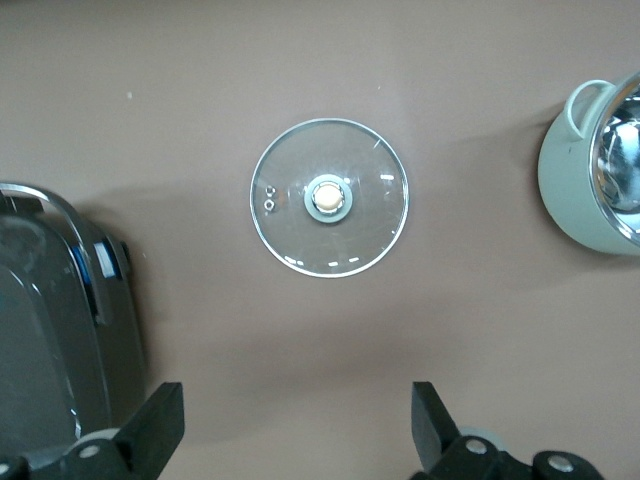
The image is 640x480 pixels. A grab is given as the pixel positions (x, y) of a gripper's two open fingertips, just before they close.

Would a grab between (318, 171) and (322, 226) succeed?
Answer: Yes

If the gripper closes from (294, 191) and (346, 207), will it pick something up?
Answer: No

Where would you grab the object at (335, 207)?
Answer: [[298, 200], [357, 190]]

